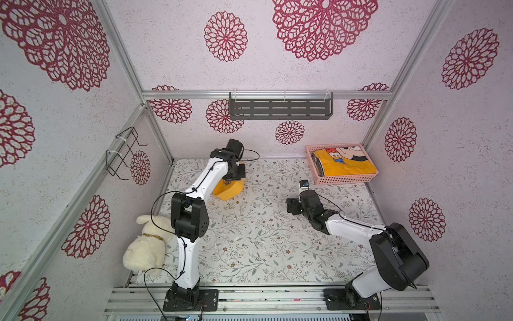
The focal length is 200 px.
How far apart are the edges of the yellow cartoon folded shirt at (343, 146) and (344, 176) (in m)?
0.216
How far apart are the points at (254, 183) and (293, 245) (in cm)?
39.9
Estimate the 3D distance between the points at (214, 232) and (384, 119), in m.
1.035
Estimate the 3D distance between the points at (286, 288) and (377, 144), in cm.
89.8
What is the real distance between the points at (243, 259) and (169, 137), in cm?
79.6
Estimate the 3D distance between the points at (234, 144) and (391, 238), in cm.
57.5
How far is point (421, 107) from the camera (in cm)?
81.7
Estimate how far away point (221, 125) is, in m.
1.106
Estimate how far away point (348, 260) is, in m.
0.851
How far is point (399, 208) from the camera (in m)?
0.947
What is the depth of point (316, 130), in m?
1.143
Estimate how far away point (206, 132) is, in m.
1.136
